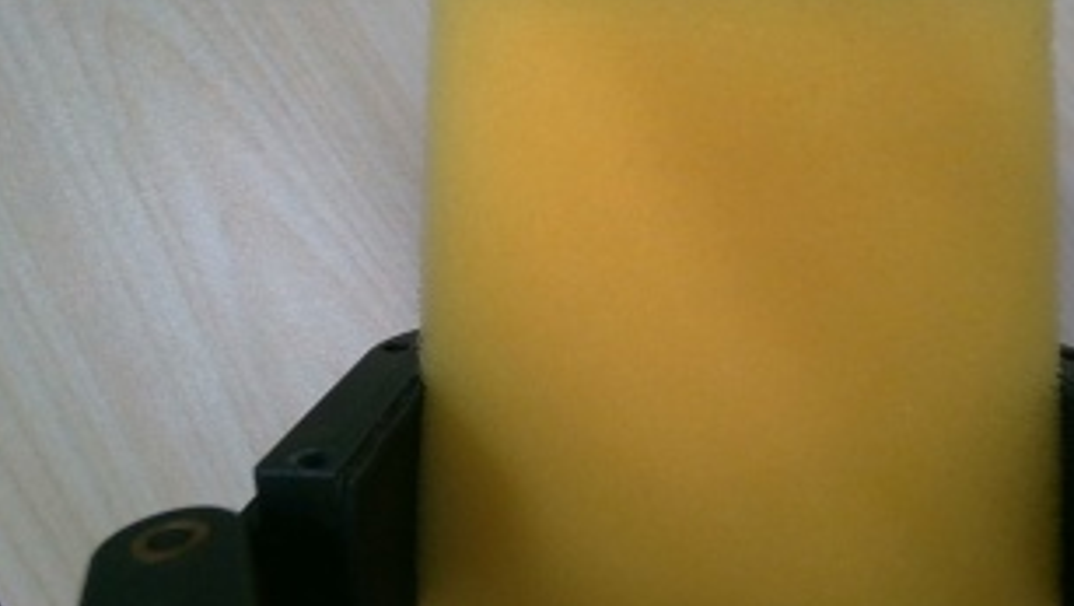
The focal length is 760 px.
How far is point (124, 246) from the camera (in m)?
0.137
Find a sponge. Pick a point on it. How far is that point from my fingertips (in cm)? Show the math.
Where the fingertips would meet: pixel (706, 359), depth ~ 11.2 cm
Sponge: pixel (743, 485), depth ~ 7.7 cm
Forward = object depth - fingertip depth = 7.7 - 11.2 = -3.5 cm
Right of the fingertips ~ 0.1 cm
Down from the fingertips ~ 1.1 cm
Distance = sqrt(forward**2 + right**2 + down**2) = sqrt((-3.5)**2 + 0.1**2 + 1.1**2) = 3.7 cm
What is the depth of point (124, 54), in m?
0.140
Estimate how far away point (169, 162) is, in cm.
13.8
